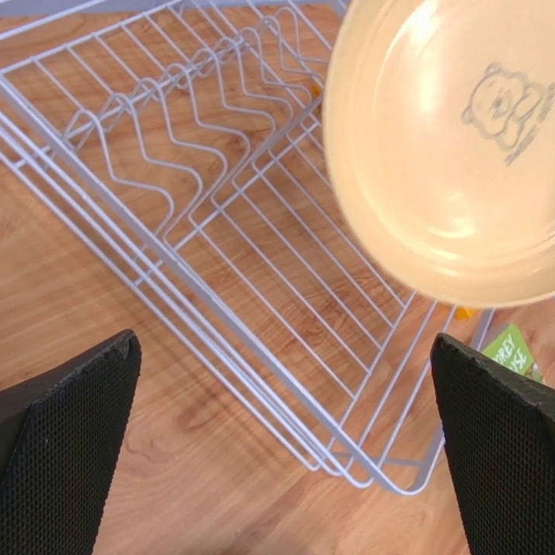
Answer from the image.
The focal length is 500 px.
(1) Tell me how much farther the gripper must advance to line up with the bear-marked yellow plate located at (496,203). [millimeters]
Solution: 125 millimeters.
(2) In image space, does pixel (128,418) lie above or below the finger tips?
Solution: Below.
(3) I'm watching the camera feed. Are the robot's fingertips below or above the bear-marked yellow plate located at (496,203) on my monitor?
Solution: Below.
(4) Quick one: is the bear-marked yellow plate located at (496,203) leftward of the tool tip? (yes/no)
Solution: No.
